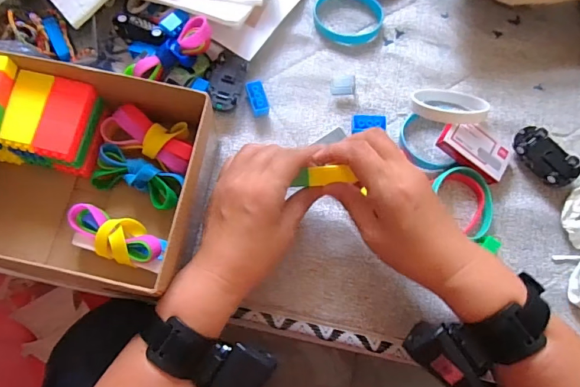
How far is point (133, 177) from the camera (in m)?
0.374
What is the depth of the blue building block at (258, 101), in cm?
43.1
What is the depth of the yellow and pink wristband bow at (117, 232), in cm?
36.4
